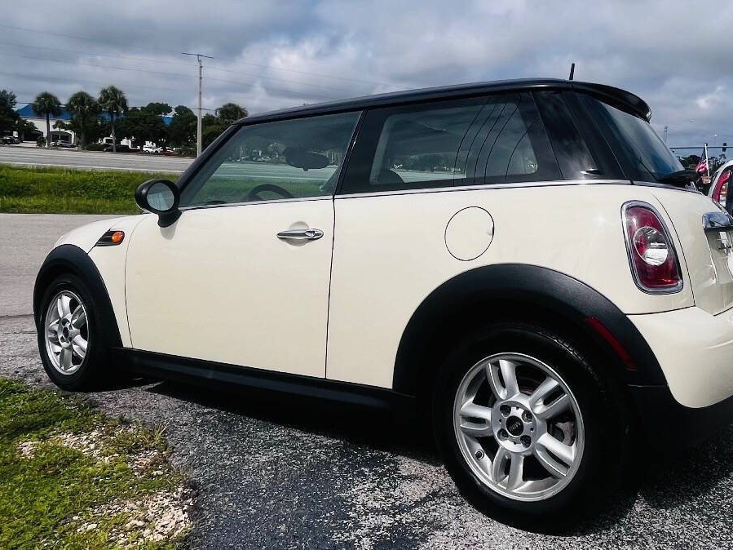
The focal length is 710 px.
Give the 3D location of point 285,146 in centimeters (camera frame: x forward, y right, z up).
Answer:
(344, -39, 62)

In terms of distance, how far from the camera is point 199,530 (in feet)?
8.03

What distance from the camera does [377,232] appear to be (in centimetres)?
278

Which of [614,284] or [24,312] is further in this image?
[24,312]

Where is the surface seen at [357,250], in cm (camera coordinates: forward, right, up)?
(282, -4, 10)

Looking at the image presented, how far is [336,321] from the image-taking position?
2.88 m

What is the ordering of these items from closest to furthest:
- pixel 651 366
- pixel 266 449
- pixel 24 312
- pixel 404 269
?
pixel 651 366, pixel 404 269, pixel 266 449, pixel 24 312

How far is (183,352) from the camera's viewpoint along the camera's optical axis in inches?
138

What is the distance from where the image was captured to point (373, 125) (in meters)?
3.06

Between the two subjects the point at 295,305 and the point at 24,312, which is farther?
the point at 24,312

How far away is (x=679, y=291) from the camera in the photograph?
2299mm

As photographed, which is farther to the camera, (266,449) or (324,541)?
(266,449)

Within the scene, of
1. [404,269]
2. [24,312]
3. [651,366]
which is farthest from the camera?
[24,312]

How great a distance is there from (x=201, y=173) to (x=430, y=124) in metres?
1.32

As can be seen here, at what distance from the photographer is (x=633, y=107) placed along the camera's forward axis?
304 cm

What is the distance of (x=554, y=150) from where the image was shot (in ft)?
8.28

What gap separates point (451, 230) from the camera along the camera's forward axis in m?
2.58

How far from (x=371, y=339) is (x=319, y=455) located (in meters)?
0.70

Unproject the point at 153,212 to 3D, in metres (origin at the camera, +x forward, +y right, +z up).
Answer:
(3.60, -1.07, 0.31)

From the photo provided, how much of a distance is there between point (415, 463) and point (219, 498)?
2.80 ft

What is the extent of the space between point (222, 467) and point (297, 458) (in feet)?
1.05

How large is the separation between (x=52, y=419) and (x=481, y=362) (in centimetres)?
228

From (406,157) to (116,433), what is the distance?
1.87 metres
